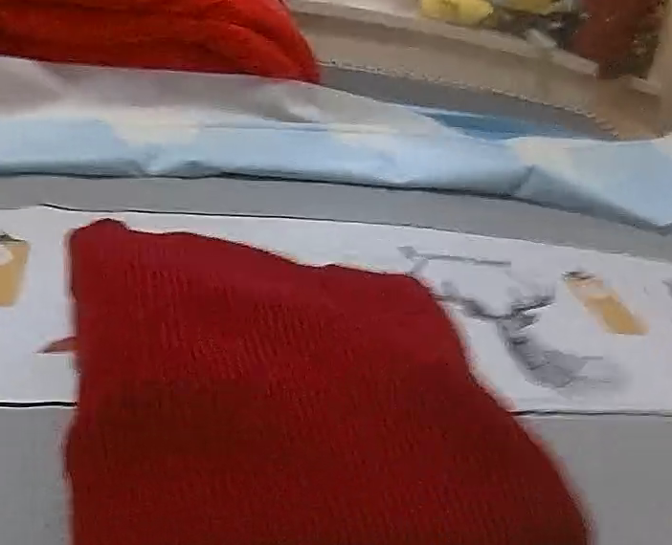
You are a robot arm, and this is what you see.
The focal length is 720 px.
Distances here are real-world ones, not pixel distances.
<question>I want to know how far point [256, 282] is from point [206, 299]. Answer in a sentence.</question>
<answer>In the real scene, point [256, 282] and point [206, 299] are separated by 40 mm, point to point.</answer>
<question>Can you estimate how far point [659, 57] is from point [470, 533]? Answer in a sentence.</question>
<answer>The distance of point [470, 533] from point [659, 57] is about 1663 mm.</answer>
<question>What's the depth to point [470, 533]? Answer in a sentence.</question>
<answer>The distance between the camera and point [470, 533] comes out to 311 mm.</answer>
